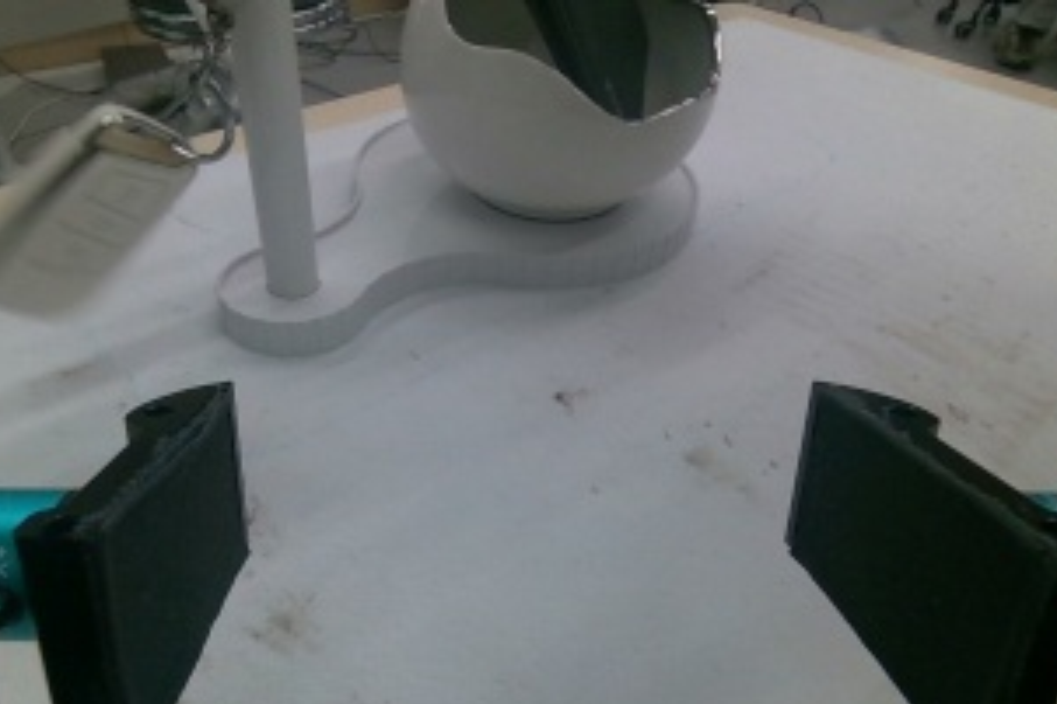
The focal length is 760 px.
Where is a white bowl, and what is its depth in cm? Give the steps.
Location: (516, 131)
Endpoints: (407, 110), (708, 110)
Size in pixels = 708 − 407 = 301 px
Physical size ≈ 12.1 cm
Distance from the camera = focal length × physical size ÷ size in pixels = 760 × 12.1 ÷ 301 = 30.6 cm
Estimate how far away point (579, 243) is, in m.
0.33
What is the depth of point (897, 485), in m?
0.09
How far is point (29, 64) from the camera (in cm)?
212.8
